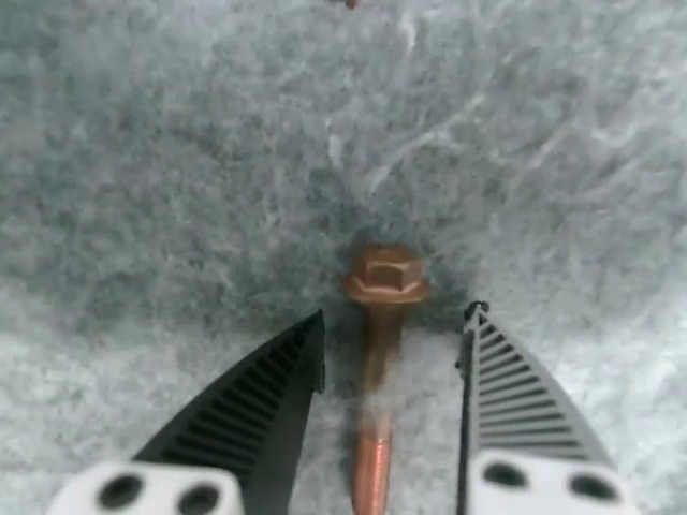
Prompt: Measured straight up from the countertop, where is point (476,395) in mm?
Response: 36mm

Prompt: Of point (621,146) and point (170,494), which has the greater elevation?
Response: point (170,494)

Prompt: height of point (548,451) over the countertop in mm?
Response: 52mm

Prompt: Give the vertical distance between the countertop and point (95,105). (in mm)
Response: 0mm

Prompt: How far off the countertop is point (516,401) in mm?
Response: 39mm

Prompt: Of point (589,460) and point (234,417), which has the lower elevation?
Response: point (234,417)

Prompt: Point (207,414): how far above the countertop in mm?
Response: 29mm

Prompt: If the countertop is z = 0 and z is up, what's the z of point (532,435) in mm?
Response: 48mm

